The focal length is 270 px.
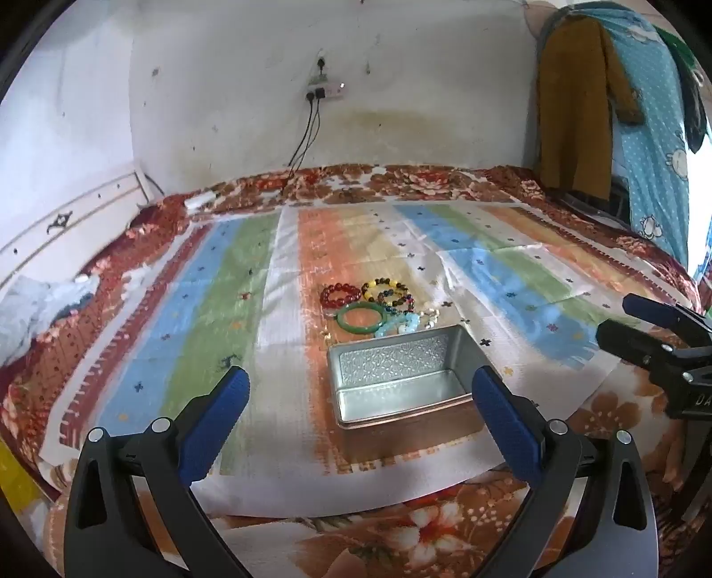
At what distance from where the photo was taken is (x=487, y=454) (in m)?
0.207

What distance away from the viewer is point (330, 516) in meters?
0.168

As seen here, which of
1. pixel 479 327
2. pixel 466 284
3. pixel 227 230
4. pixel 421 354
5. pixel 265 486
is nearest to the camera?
pixel 265 486

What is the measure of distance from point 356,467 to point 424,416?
85 millimetres

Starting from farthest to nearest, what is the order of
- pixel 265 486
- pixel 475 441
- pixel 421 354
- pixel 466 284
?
1. pixel 466 284
2. pixel 421 354
3. pixel 475 441
4. pixel 265 486

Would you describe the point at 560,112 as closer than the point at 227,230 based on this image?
No

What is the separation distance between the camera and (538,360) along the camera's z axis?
0.972ft

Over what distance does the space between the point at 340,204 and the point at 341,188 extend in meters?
0.171

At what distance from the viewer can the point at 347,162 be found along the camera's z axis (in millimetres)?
1149

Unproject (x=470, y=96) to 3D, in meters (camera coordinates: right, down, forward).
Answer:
(0.540, -0.975, 1.011)

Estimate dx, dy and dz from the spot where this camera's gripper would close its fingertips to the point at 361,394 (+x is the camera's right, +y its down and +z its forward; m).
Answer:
(0.001, 0.074, 0.152)

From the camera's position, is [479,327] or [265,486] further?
[479,327]

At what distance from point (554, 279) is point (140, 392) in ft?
2.481

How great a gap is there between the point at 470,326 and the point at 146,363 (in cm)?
47.5

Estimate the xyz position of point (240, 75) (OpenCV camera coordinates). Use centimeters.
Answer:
(-52.8, -95.6, 82.3)

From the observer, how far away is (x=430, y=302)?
0.436 meters

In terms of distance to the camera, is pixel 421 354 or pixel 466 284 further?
pixel 466 284

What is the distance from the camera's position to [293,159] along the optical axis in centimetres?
110.0

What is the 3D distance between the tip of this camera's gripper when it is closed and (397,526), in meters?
0.151

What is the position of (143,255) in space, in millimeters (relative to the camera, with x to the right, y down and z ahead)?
(-637, -112, 613)

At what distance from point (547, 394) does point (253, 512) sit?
321 millimetres

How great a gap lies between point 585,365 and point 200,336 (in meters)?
0.545

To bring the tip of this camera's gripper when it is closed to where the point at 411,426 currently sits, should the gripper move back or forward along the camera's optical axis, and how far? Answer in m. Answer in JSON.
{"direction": "forward", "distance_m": 0.063}

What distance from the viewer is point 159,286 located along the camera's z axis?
477 mm

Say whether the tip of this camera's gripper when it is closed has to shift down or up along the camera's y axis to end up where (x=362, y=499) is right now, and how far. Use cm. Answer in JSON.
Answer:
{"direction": "down", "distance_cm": 14.0}

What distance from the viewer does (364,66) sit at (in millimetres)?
895

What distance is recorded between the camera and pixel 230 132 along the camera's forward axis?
96.8 cm
